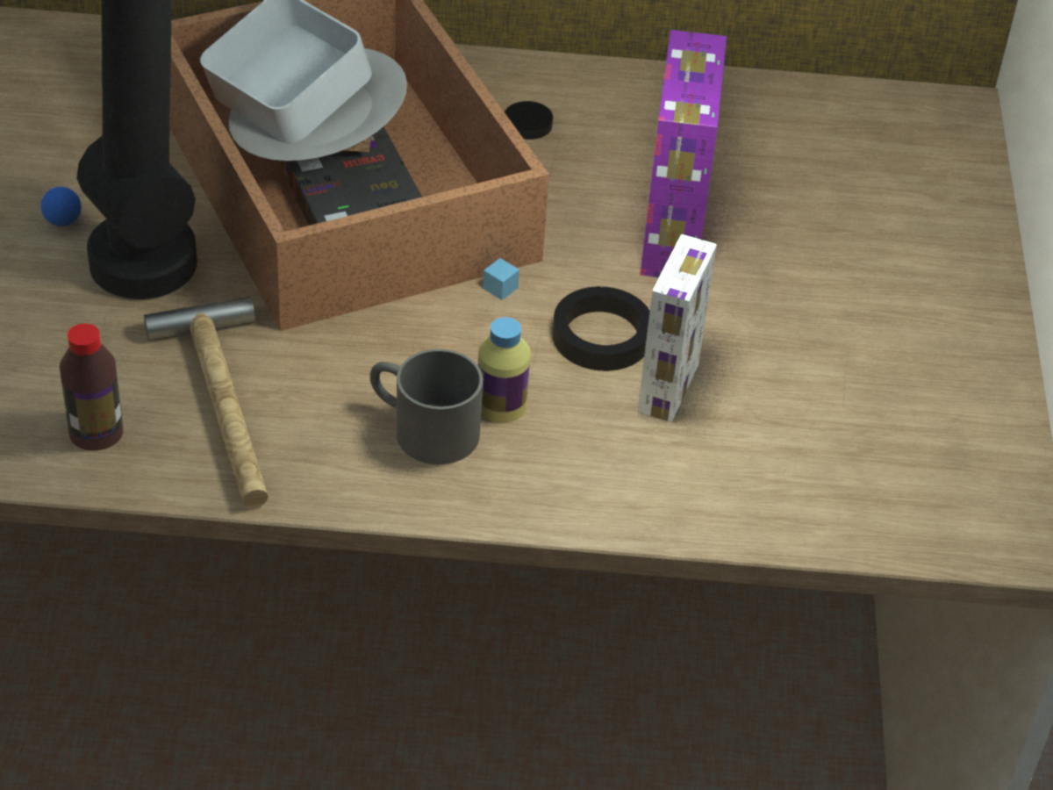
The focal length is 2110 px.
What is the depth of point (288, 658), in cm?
301.6
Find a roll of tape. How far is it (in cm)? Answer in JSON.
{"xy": [598, 352], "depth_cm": 215.1}
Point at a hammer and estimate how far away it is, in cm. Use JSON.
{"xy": [218, 380], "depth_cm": 209.2}
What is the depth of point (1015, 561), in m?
2.011
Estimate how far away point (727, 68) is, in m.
2.554
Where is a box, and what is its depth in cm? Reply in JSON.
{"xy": [684, 145], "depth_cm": 214.6}
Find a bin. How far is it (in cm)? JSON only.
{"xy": [286, 68], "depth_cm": 235.4}
